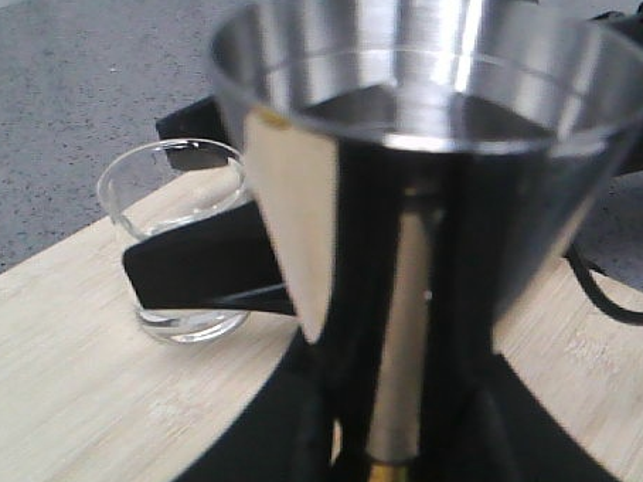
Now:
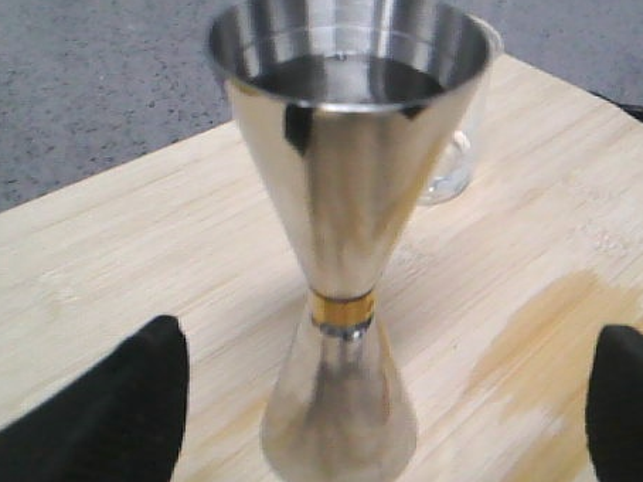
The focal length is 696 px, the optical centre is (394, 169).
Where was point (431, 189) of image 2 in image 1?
[213, 322]
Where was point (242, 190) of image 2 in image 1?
[6, 355]
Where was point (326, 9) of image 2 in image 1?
moved
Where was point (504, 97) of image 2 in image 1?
hidden
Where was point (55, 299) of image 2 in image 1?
out of view
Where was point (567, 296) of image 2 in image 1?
hidden
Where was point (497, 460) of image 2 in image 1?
out of view
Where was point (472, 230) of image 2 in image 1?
[249, 366]
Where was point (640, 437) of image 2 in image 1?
on the gripper
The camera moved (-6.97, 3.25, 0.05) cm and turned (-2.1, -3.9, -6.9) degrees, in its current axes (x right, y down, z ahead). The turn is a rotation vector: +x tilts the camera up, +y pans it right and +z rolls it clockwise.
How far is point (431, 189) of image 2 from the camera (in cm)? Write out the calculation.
In image 1: (213, 322)
Lens distortion: small
With the camera's turn undone = (213, 322) rotated by (2.1, 3.9, 6.9) degrees = (249, 274)
Disparity in x = 249 − 431 = -182 px
Pixels from centre = 249 − 394 = -145 px
Depth = (focal length × move right − pixels from centre × move ahead) ÷ disparity = (696 × (-6.97) − (-145) × 0.05) ÷ (-182) = (-4851.12 − (-7.25)) ÷ (-182) = -4843.87 ÷ (-182) = 26.6 cm
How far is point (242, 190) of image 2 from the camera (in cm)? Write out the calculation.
In image 1: (6, 355)
Lens distortion: small
With the camera's turn undone = (6, 355) rotated by (2.1, 3.9, 6.9) degrees = (52, 279)
Disparity in x = 52 − 242 = -190 px
Pixels from centre = 52 − 394 = -342 px
Depth = (focal length × move right − pixels from centre × move ahead) ÷ disparity = (696 × (-6.97) − (-342) × 0.05) ÷ (-190) = (-4851.12 − (-17.1)) ÷ (-190) = -4834.02 ÷ (-190) = 25.4 cm
